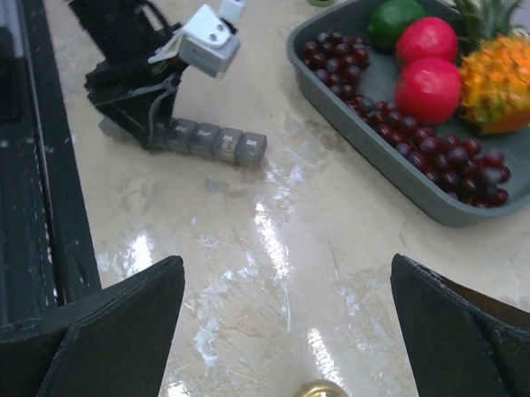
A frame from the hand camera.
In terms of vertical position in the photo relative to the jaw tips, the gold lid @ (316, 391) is further down.
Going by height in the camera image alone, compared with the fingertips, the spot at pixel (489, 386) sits lower.
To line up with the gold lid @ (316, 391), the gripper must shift right.
